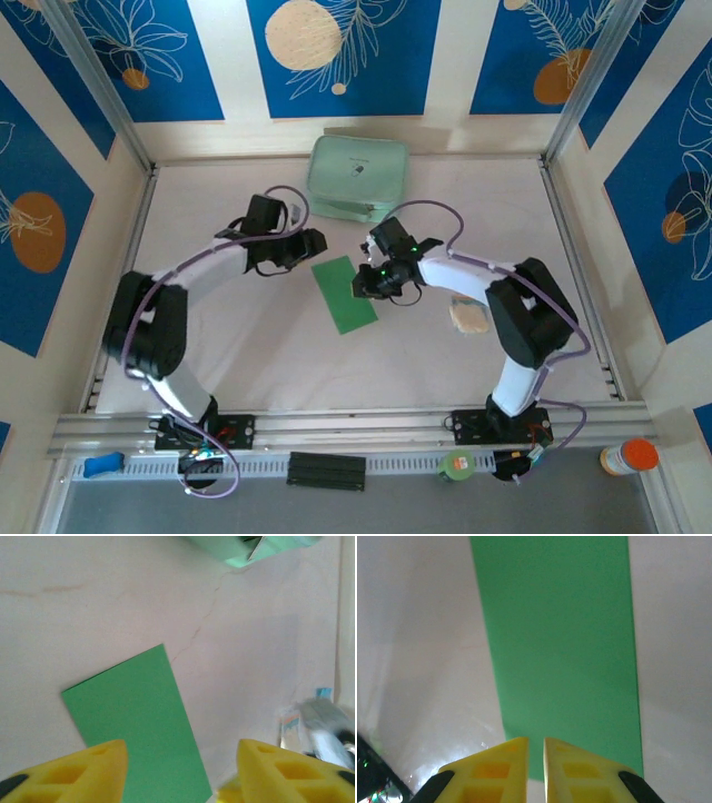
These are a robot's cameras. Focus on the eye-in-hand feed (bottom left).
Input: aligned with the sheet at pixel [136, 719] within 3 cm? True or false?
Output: false
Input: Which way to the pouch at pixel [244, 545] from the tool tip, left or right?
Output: The answer is right.
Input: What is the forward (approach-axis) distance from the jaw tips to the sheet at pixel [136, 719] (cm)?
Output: The sheet at pixel [136, 719]: 8.6 cm.
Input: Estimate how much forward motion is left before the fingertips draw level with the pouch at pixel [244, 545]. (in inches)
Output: About 6.3 in.
